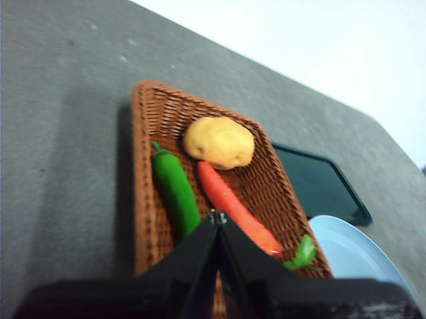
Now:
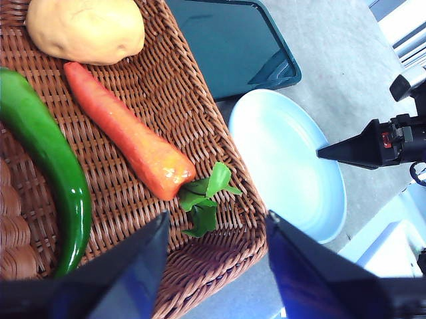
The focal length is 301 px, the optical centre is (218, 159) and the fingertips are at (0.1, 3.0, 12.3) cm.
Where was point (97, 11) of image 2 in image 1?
[230, 132]
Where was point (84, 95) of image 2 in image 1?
[209, 180]
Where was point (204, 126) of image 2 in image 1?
[290, 221]
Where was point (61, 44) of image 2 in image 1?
[203, 148]
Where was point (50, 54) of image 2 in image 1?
[192, 155]
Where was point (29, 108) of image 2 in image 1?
[179, 175]
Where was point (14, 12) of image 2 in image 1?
[175, 131]
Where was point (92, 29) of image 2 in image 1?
[224, 142]
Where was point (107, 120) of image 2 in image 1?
[221, 198]
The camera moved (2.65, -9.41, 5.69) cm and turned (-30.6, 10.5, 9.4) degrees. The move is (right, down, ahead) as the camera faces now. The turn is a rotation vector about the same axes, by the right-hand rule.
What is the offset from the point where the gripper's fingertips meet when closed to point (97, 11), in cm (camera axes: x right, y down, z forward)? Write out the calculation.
Same point in image 1: (230, 132)
Lens distortion: small
With the camera's turn undone = (230, 132) rotated by (30.6, -10.5, -9.4) degrees = (148, -56)
Disparity in y = -56 - 11 = -67 px
Pixels from centre = -56 - 159 = -215 px
Depth = (focal length × move down - pixels from centre × move ahead) / disparity = (301 × (-9.41) - (-215) × 5.69) / (-67) = (-2832.41 - (-1223.35)) / (-67) = -1609.06 / (-67) = 24.0 cm
Right of the camera ≈ -9.5 cm
Down from the camera ≈ -11.7 cm
Offset = (right, down, depth) - fingertips = (-9.5, -11.7, 24.0) - (0.1, 3.0, 12.3) = (-9.6, -14.7, 11.7) cm
If I closed now, would that point be between the fingertips? no
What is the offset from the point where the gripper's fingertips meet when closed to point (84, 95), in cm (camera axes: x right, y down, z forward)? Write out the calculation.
Same point in image 1: (209, 180)
Lens distortion: small
With the camera's turn undone = (209, 180) rotated by (30.6, -10.5, -9.4) degrees = (137, 14)
Disparity in y = 14 - 95 = -81 px
Pixels from centre = 14 - 159 = -145 px
Depth = (focal length × move down - pixels from centre × move ahead) / disparity = (301 × (-9.41) - (-145) × 5.69) / (-81) = (-2832.41 - (-825.05)) / (-81) = -2007.36 / (-81) = 24.8 cm
Right of the camera ≈ -10.8 cm
Down from the camera ≈ -5.3 cm
Offset = (right, down, depth) - fingertips = (-10.8, -5.3, 24.8) - (0.1, 3.0, 12.3) = (-10.9, -8.3, 12.5) cm
If I closed now, would that point be between the fingertips? no
